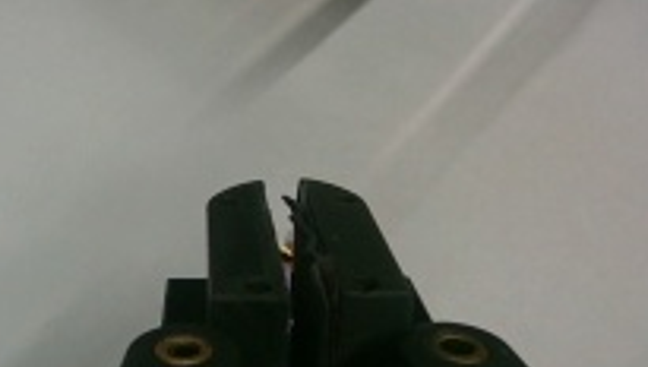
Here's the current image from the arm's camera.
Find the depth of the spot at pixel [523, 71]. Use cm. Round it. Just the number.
27
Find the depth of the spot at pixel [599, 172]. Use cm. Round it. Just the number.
26
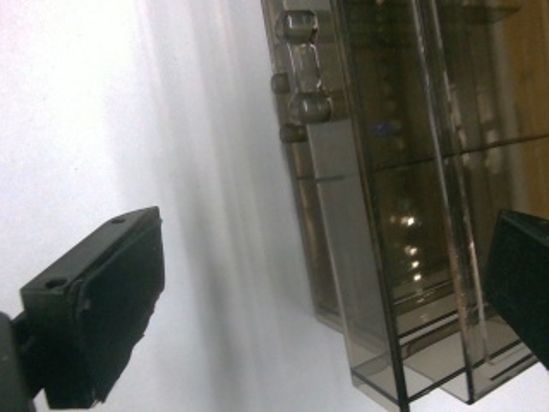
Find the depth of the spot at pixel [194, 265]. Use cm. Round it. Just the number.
19
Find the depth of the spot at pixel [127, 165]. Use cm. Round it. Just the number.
18
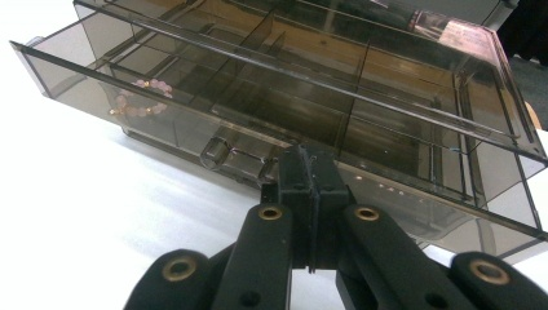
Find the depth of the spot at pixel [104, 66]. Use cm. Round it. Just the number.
16
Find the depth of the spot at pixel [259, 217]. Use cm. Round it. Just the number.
7
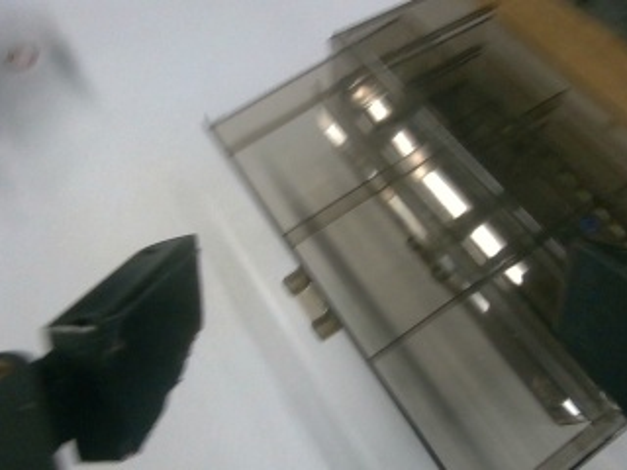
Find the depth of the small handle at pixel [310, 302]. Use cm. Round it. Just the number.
19
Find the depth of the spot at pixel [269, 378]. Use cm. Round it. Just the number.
26
